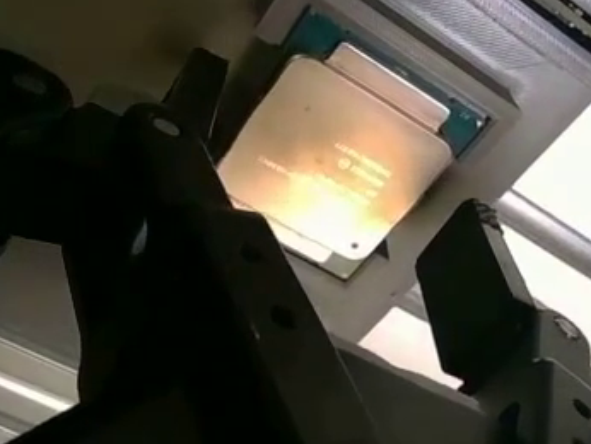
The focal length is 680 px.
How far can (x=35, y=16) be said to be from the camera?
0.467 ft

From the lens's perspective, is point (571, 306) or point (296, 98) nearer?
point (296, 98)

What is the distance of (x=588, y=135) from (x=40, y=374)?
175mm

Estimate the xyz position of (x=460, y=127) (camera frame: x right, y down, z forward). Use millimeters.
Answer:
(36, -20, 144)

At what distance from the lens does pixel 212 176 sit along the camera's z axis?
0.103 m

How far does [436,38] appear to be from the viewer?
0.143m

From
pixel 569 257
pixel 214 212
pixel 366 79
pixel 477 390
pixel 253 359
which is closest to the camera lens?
pixel 253 359

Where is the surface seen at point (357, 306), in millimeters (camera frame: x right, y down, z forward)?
(17, 23, 186)

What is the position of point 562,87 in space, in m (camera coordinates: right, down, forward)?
(0.060, -0.030, 0.150)

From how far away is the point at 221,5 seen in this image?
0.141 metres

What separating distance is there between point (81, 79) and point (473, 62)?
88 millimetres

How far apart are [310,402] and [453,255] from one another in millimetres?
82

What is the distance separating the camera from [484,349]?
4.88 inches

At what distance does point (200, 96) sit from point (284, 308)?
0.192 feet

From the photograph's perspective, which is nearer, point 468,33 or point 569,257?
point 468,33

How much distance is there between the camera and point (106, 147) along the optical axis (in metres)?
0.105

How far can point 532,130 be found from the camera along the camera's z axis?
0.156m

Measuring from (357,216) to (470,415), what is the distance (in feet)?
0.224

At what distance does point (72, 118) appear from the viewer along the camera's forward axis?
0.345 feet

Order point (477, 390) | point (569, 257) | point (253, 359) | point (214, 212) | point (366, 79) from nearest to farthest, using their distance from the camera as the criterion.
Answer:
1. point (253, 359)
2. point (214, 212)
3. point (477, 390)
4. point (366, 79)
5. point (569, 257)

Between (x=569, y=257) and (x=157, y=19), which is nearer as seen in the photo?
(x=157, y=19)

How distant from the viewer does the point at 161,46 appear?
14.6 cm
